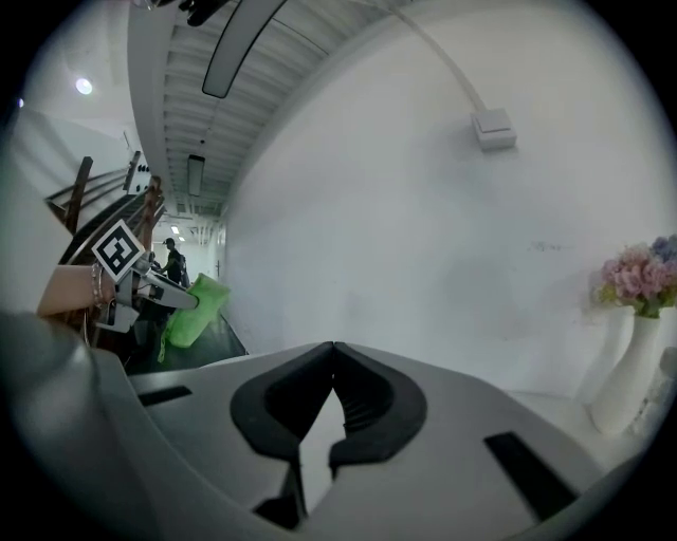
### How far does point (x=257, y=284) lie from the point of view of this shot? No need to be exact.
114 cm or so.

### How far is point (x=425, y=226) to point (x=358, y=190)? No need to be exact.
Approximately 25 cm.

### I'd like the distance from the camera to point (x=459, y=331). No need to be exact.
Somewhere near 29 cm.

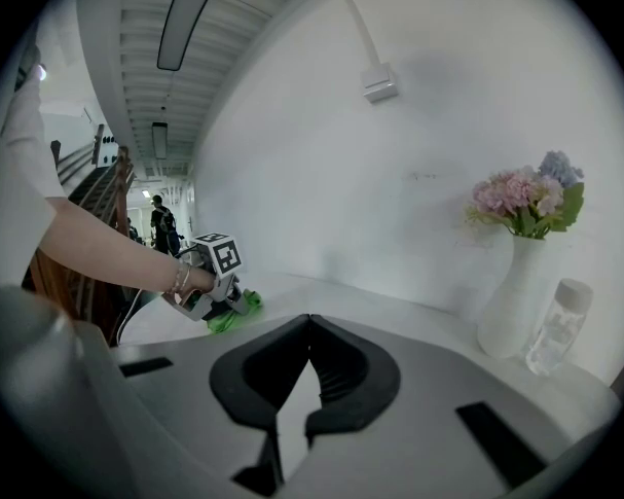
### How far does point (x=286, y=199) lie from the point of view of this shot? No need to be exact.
61 cm or so.

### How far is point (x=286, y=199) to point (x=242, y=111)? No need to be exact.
Approximately 81 cm.

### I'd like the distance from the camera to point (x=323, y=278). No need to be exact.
Somewhere near 55 cm.

